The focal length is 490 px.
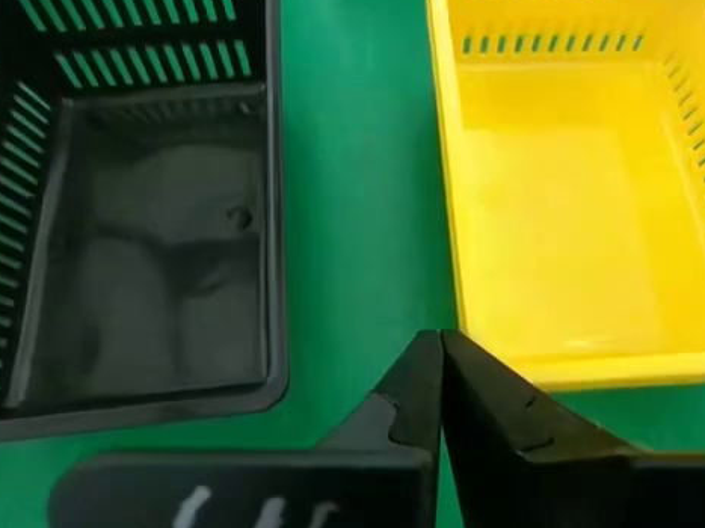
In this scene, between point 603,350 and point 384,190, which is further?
point 384,190

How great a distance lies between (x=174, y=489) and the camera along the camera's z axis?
0.036m

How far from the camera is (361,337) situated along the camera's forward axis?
167 millimetres

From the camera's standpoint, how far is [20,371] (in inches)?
6.54

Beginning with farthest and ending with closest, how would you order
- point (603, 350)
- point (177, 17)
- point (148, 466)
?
point (177, 17)
point (603, 350)
point (148, 466)

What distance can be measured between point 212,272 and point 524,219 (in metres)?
0.114

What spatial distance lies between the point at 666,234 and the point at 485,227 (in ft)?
0.217

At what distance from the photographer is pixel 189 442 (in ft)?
0.515

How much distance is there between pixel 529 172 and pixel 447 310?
64 millimetres

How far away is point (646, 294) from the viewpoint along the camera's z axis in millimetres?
161

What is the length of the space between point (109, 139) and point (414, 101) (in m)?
0.124

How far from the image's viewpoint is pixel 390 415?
0.066m

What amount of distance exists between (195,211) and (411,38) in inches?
4.78

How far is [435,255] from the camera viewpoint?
0.578 feet

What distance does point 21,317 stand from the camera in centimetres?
17.2

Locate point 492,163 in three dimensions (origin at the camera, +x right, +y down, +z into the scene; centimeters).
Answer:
(5.5, -3.9, 18.6)

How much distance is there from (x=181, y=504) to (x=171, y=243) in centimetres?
15.6

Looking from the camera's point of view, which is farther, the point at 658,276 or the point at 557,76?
the point at 557,76

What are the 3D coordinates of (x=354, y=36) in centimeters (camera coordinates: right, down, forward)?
(0.1, -10.2, 21.9)

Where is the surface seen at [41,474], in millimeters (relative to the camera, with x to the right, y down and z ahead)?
(-94, 64, 155)

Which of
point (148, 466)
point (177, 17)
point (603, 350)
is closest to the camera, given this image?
point (148, 466)

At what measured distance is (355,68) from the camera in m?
0.212

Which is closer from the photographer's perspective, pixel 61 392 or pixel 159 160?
pixel 61 392
